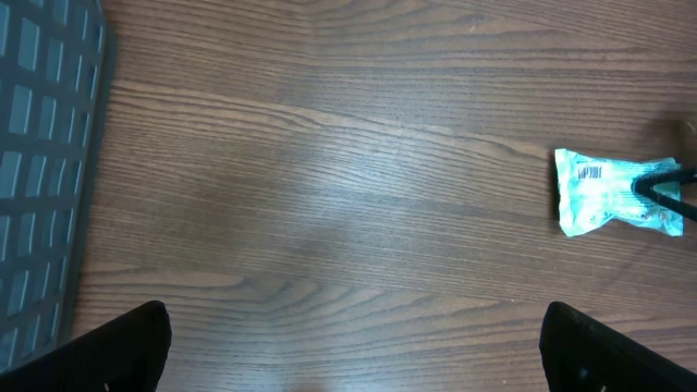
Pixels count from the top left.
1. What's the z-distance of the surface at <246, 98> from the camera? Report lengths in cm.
It's about 32.4 centimeters away.
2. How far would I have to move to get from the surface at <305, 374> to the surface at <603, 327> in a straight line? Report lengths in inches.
Close to 12.2 inches.
